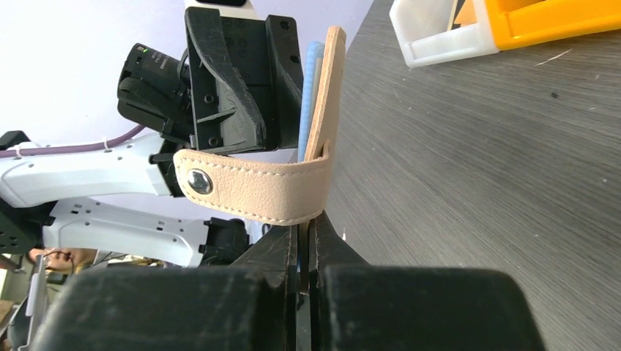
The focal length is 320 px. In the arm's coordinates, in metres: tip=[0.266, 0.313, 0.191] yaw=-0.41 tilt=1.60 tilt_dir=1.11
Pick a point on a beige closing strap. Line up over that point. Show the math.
Beige closing strap: pixel (270, 193)
Going straight down, the gripper lands at: (519, 294)
Error right in the image ≈ 0.031 m, after correcting for the viewing angle (in raw pixels, the point is left of the landing spot)
Error up in the image ≈ -0.025 m, after correcting for the viewing angle (in raw pixels, the point is above the landing spot)
Image right, in the arm's axes = (cos(yaw), sin(yaw)) = (cos(-0.41), sin(-0.41)) = (0.917, -0.399)
Image up, in the arm's axes = (-sin(yaw), cos(yaw)) = (0.399, 0.917)
Move = error right × image right + error up × image up = 0.031 × (0.917, -0.399) + (-0.025) × (0.399, 0.917) = (0.018, -0.035) m
New position = tip + move = (0.266, 0.313) + (0.018, -0.035) = (0.284, 0.278) m
Distance to move = √(0.018² + (-0.035)²) = 0.039 m
Lined up to begin with (within 0.02 m)? 0.039 ≥ 0.02, so no
